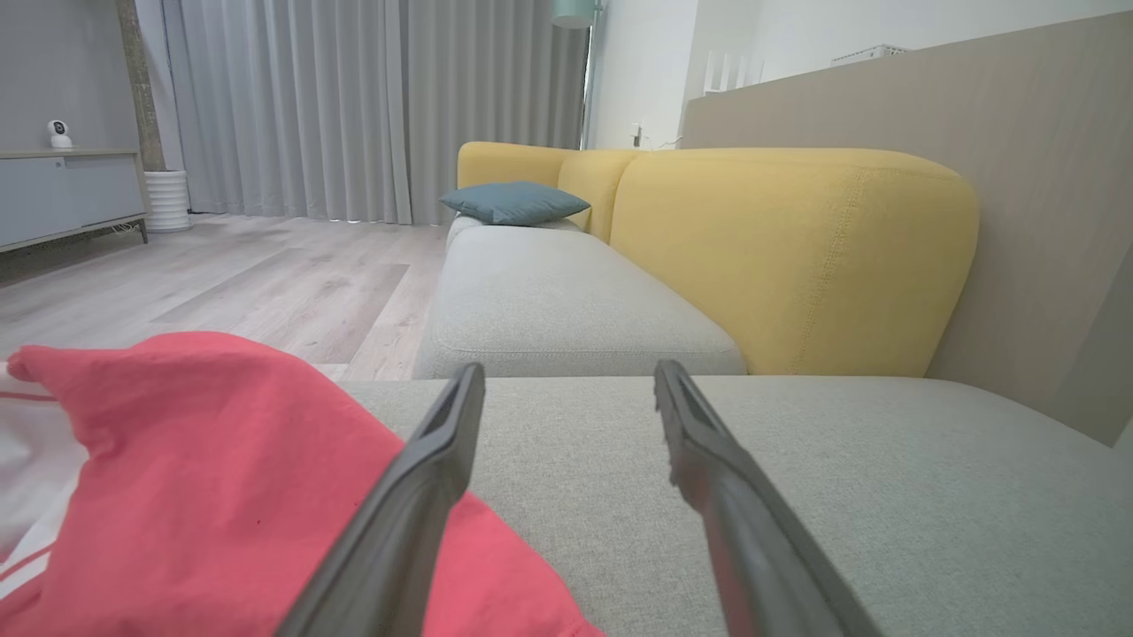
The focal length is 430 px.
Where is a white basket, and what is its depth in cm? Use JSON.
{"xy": [166, 184], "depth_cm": 248.1}
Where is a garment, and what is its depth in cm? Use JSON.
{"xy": [242, 456], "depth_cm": 20.9}
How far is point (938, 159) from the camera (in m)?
0.770
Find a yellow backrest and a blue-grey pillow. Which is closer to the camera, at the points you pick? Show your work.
Yellow backrest: pixel (808, 240), depth ~ 67.6 cm
Blue-grey pillow: pixel (520, 202), depth ~ 170.1 cm
Comparison: 67.6 < 170.1
Closer to the camera: yellow backrest
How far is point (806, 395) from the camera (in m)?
0.505
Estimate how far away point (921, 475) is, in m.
0.367
